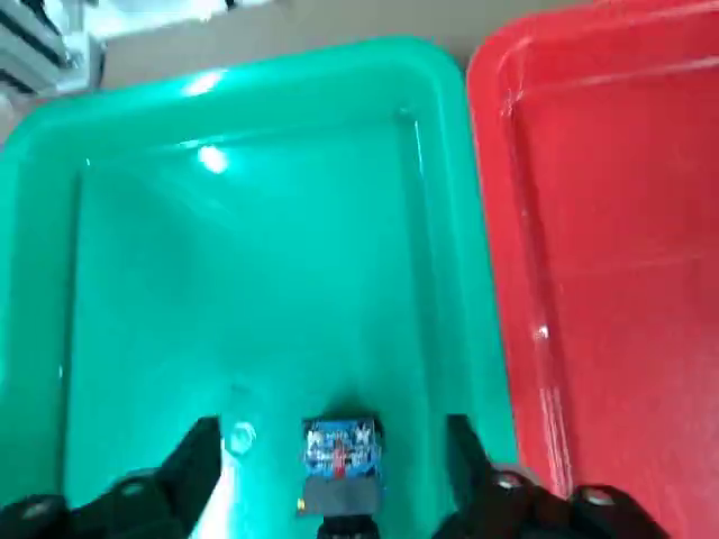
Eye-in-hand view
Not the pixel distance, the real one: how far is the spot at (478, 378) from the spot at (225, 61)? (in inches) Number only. 9.5
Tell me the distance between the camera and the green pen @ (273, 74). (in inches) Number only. no green pen in view
